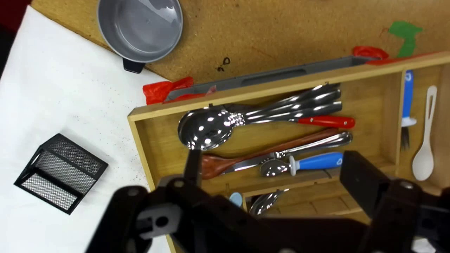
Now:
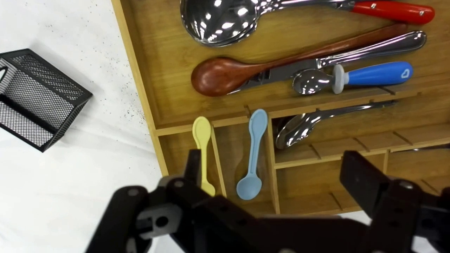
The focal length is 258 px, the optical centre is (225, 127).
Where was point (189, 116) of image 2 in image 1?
hidden
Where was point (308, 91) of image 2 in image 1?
[271, 174]
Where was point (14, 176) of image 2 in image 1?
[41, 230]
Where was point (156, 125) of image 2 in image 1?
hidden
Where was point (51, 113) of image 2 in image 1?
[74, 179]
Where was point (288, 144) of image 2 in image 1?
[258, 213]
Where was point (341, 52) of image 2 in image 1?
[294, 147]
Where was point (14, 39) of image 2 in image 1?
[48, 127]
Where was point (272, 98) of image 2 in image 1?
[246, 178]
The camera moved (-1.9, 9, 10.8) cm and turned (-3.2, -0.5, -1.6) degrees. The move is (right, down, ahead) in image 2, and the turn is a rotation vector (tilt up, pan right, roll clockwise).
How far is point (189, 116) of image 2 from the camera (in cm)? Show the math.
In image 1: hidden, so can't triangulate
Estimated depth ≈ 28.7 cm
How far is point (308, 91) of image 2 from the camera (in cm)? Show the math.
In image 1: (271, 174)
Lens distortion: small
Corrected for the turn = (271, 174) rotated by (3.2, 0.5, 1.6) degrees = (272, 161)
Disparity in y = 161 − 91 = 70 px
Pixels from centre = 161 − 127 = 34 px
Depth = (focal length × move down − pixels from centre × move ahead) ÷ disparity = (258 × 9 − 34 × 10.8) ÷ 70 = (2322 − 367.2) ÷ 70 = 1954.8 ÷ 70 = 27.9 cm
